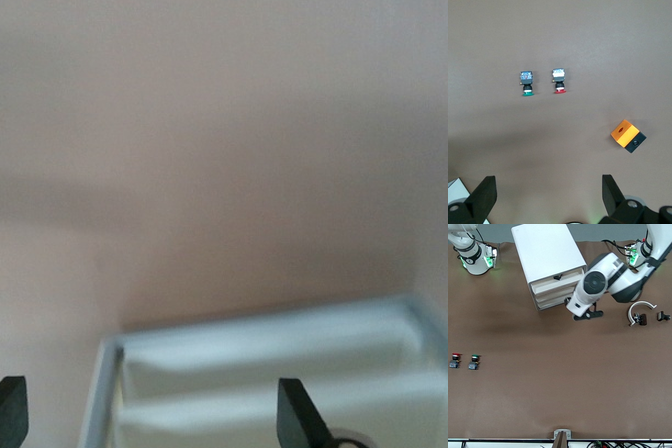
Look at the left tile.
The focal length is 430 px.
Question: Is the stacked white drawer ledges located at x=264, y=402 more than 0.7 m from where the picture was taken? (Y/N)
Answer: N.

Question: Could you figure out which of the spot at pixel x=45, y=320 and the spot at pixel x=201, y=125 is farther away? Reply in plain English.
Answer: Between the spot at pixel x=45, y=320 and the spot at pixel x=201, y=125, the one lying at greater depth is the spot at pixel x=45, y=320.

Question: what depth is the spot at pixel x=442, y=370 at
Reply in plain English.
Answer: Looking through the camera, the spot at pixel x=442, y=370 is about 0.334 m away.

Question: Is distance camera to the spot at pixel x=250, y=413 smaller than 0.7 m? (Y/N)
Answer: Y.

